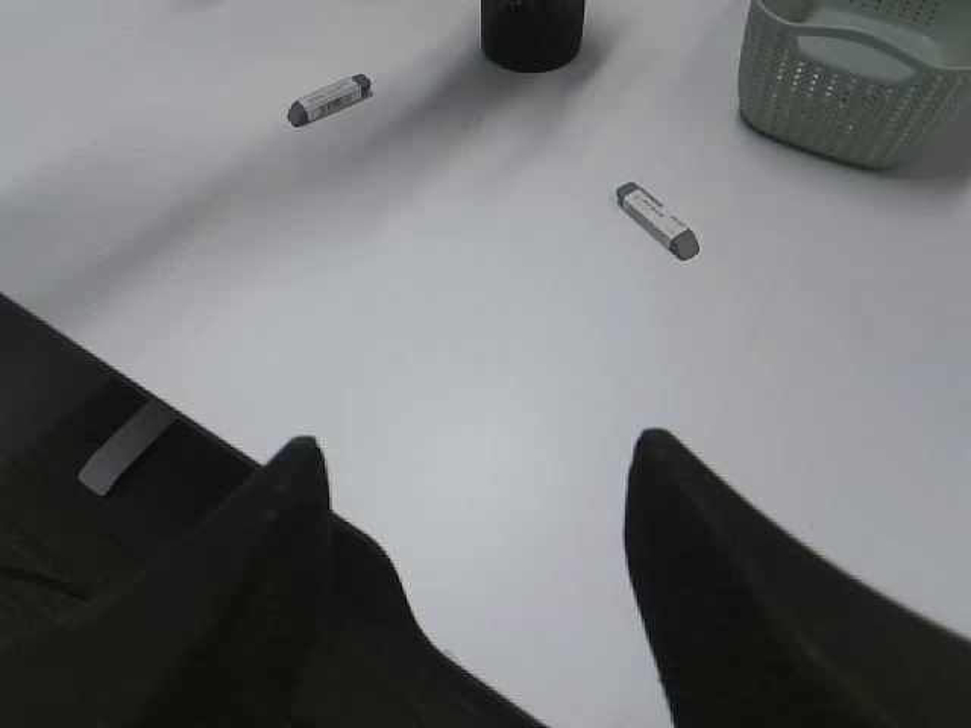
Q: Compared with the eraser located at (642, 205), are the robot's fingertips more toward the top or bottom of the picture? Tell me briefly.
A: The robot's fingertips are nearer the bottom of the picture than the eraser located at (642, 205).
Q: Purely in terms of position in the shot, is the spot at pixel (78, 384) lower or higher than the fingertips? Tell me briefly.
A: In the shot, the spot at pixel (78, 384) appears higher than the fingertips.
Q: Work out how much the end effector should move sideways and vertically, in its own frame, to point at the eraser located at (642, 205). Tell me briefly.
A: It's 10.8 cm to the right and 4.6 cm down.
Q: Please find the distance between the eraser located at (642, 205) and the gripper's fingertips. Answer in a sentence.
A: The eraser located at (642, 205) sits 37.6 cm from the gripper's fingertips.
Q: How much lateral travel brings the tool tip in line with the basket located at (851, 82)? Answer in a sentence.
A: Lining my fingers up with the basket located at (851, 82) takes a sideways move of 22.6 cm to the right.
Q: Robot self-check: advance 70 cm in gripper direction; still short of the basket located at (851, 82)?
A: No.
